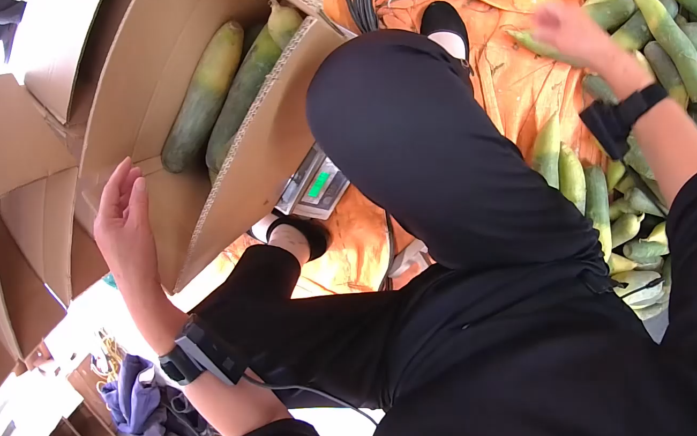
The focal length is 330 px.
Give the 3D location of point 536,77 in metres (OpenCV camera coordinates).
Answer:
(0.366, -0.285, 0.538)

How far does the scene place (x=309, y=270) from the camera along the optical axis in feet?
2.585

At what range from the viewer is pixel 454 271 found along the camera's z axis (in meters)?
0.340

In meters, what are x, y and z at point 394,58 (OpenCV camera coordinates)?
(0.028, -0.110, 0.209)

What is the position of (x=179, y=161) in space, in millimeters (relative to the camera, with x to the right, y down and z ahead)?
(-271, -83, 467)

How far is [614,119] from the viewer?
248 millimetres

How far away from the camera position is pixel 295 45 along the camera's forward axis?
220 mm

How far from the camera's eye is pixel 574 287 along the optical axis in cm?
27.7

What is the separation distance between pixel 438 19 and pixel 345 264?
0.547m

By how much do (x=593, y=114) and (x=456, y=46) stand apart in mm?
320

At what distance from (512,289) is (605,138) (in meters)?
0.197

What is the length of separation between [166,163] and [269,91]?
0.319 m

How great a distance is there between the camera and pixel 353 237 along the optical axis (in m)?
0.711

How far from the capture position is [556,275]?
0.284m

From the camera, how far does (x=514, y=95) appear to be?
0.557m

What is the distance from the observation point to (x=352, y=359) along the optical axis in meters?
0.374
